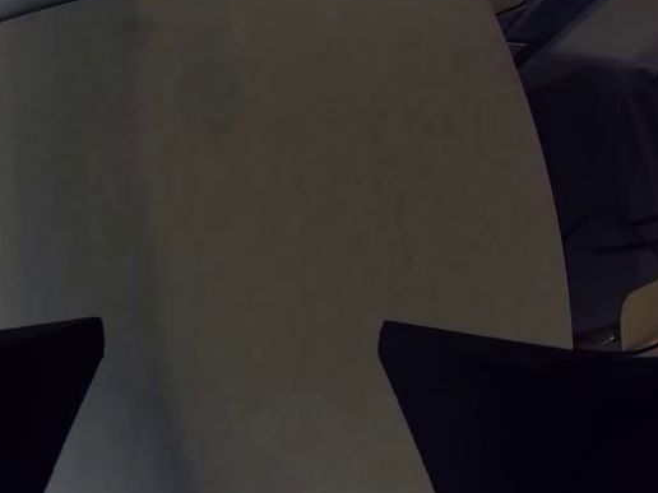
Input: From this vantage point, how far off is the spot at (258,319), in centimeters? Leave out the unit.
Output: 27.6
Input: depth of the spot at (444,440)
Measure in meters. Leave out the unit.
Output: 0.083
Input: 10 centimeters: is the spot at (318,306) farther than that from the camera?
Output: yes
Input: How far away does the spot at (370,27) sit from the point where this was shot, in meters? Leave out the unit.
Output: 0.313
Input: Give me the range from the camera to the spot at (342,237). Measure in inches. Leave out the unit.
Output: 11.5
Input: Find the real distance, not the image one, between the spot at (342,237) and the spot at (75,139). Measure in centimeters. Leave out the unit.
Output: 19.7
